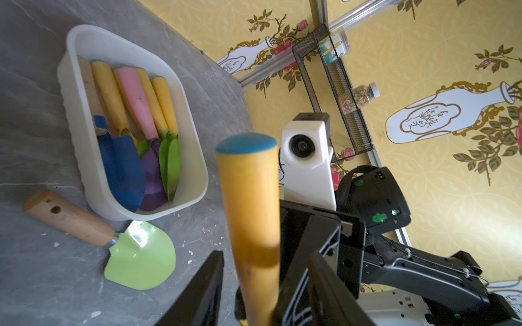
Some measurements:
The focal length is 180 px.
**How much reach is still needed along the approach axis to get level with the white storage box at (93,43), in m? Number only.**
0.221

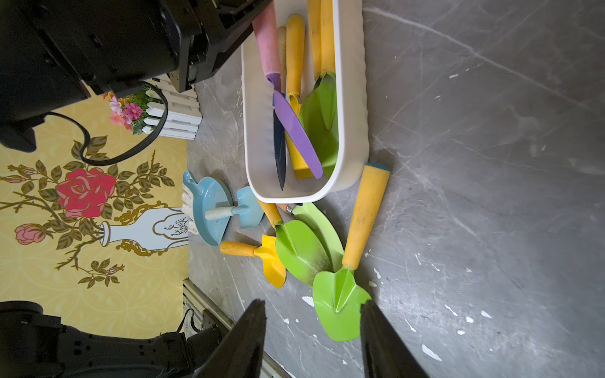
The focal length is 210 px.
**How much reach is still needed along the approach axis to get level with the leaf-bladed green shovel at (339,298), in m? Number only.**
0.098

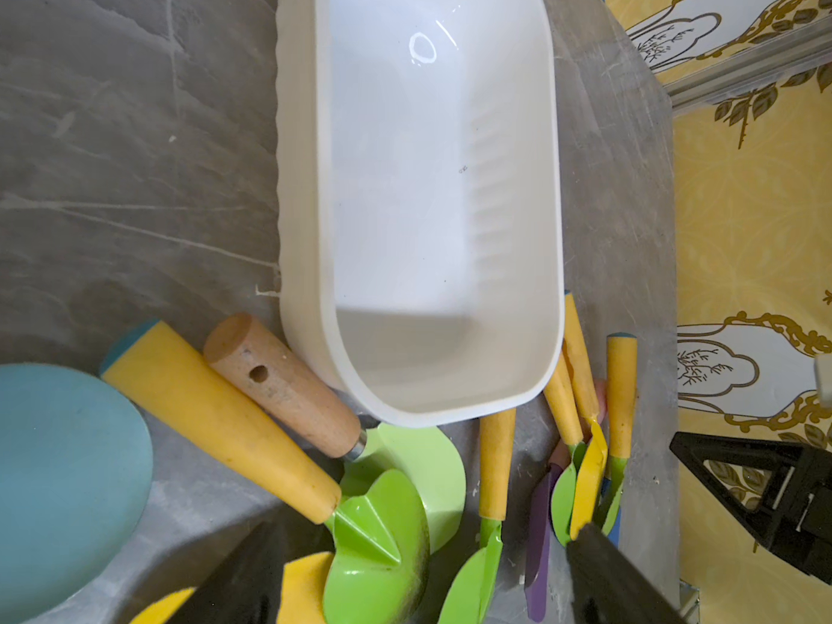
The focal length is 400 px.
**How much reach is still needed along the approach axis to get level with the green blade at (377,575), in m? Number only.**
0.056

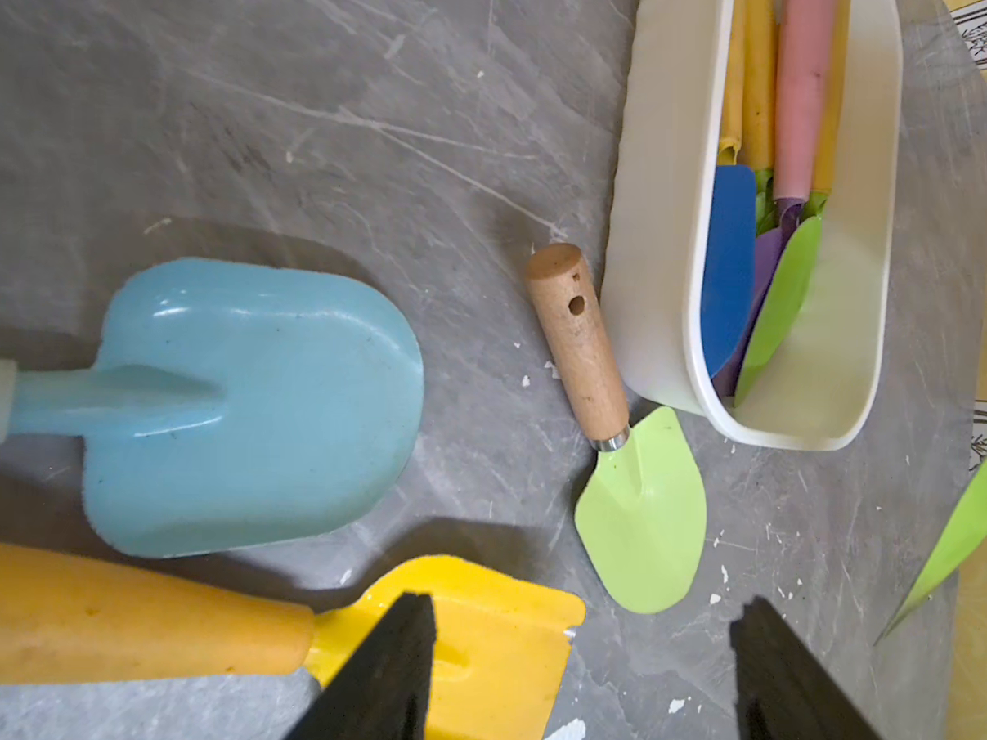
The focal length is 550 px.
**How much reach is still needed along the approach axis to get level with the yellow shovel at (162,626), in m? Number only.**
0.023

